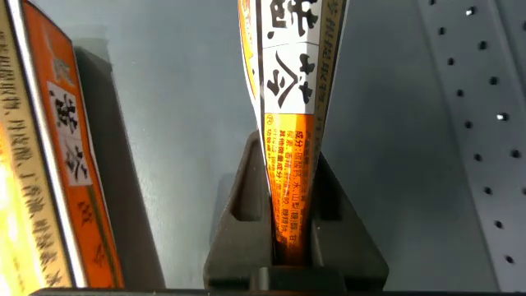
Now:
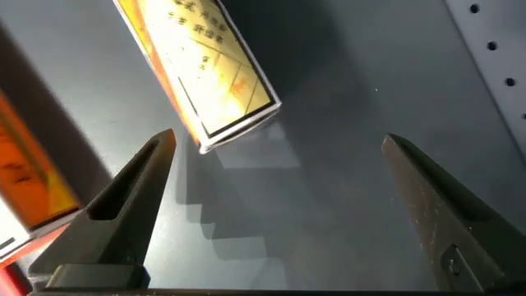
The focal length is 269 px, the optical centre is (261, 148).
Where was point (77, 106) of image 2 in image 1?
[160, 243]
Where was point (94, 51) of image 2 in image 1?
[191, 196]
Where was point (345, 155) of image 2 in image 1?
out of view
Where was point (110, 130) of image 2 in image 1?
[180, 272]
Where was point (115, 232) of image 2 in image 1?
on the gripper
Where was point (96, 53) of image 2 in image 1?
[192, 198]
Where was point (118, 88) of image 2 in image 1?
[200, 235]
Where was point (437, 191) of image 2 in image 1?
on the gripper
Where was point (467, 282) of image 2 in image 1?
on the gripper
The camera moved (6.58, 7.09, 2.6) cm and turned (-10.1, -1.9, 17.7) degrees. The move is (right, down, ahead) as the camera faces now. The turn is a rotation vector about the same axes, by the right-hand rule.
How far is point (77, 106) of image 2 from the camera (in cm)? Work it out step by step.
Same point in image 1: (160, 243)
Lens distortion: small
Corrected for the turn = (160, 243) rotated by (10.1, 1.9, -17.7) degrees = (199, 215)
Disparity in x = 199 - 77 = 122 px
Pixels from centre = 199 - 261 = -62 px
Depth = (focal length * move right - pixels from centre * move ahead) / disparity = (269 * 6.58 - (-62) * 2.6) / 122 = (1770.02 - (-161.2)) / 122 = 1931.22 / 122 = 15.8 cm
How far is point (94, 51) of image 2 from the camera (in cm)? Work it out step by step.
Same point in image 1: (191, 196)
Lens distortion: small
Corrected for the turn = (191, 196) rotated by (10.1, 1.9, -17.7) degrees = (212, 166)
Disparity in x = 212 - 94 = 118 px
Pixels from centre = 212 - 261 = -49 px
Depth = (focal length * move right - pixels from centre * move ahead) / disparity = (269 * 6.58 - (-49) * 2.6) / 118 = (1770.02 - (-127.4)) / 118 = 1897.42 / 118 = 16.1 cm
